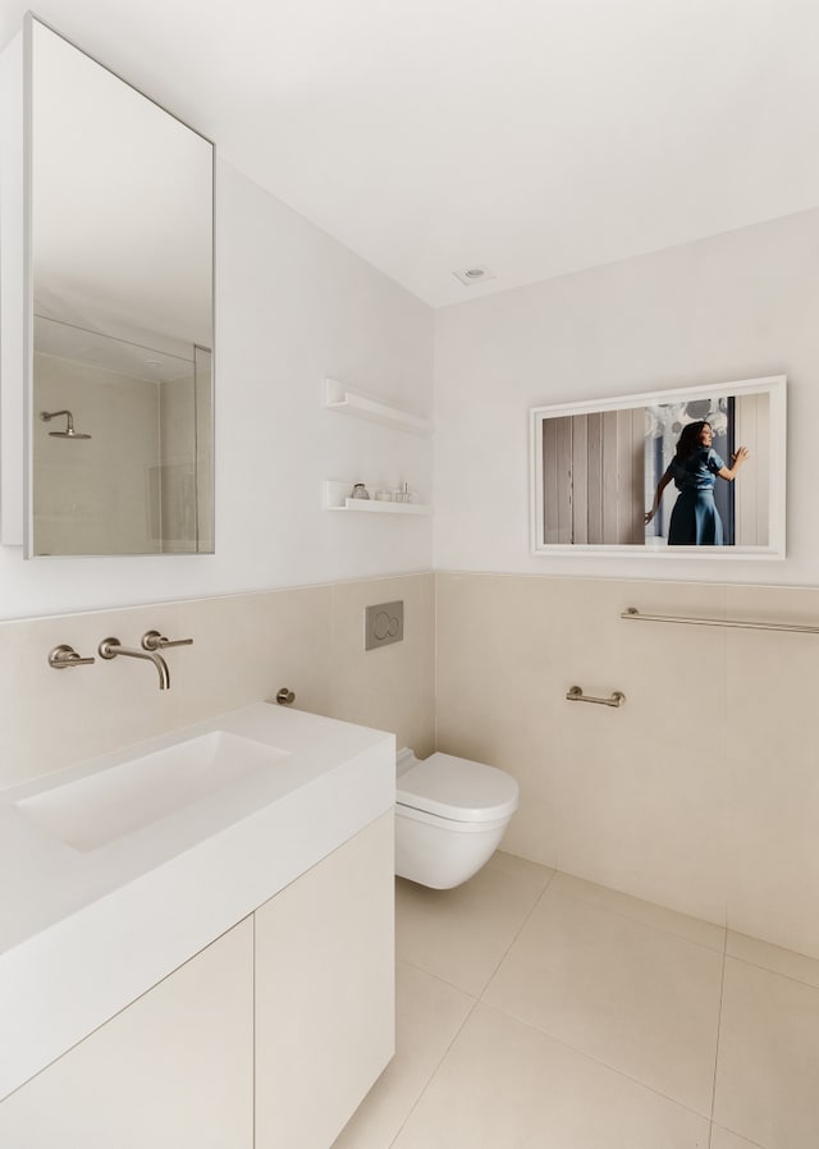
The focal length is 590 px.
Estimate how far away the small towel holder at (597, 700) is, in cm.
213.1
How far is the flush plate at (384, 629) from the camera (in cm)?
216.0
